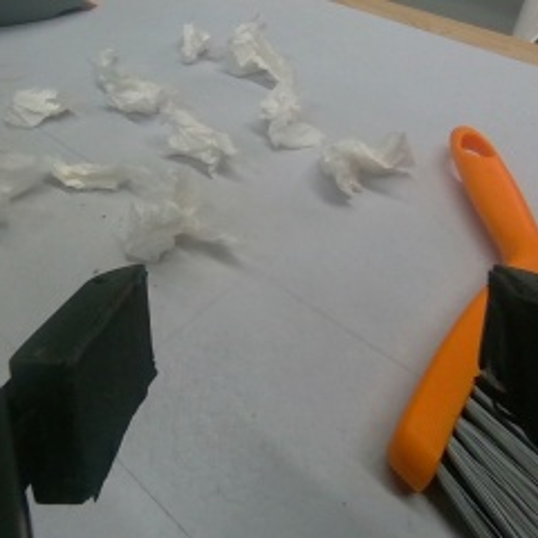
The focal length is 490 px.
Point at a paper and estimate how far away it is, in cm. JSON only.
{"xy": [350, 160], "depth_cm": 25.6}
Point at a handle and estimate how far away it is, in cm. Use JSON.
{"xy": [447, 384], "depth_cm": 16.5}
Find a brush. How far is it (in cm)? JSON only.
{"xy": [516, 498], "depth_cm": 15.0}
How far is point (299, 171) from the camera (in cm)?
26.7
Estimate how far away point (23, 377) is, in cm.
6.6
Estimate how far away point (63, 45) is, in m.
0.373
